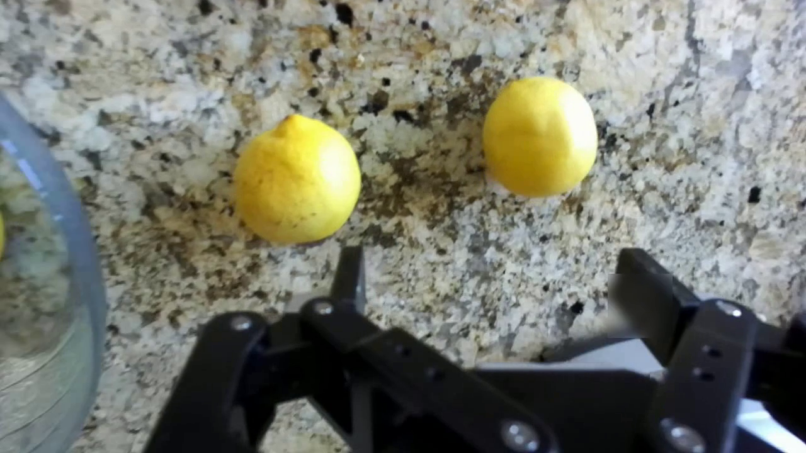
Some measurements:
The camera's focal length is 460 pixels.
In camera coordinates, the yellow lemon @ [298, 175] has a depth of 217 mm.
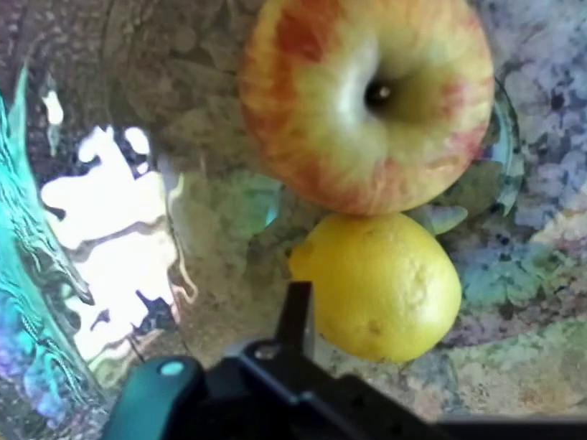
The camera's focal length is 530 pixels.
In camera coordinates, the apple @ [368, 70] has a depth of 149 mm.
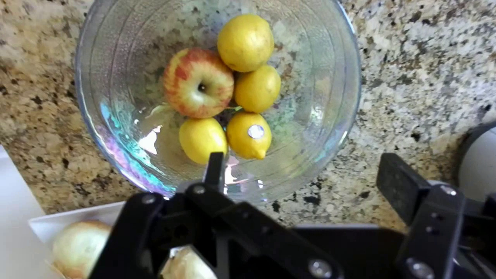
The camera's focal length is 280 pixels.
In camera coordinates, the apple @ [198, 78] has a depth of 310 mm.
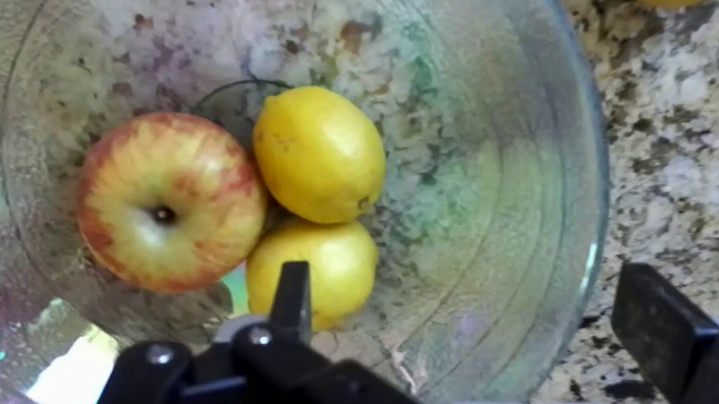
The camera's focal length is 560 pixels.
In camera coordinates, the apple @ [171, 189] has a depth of 232 mm.
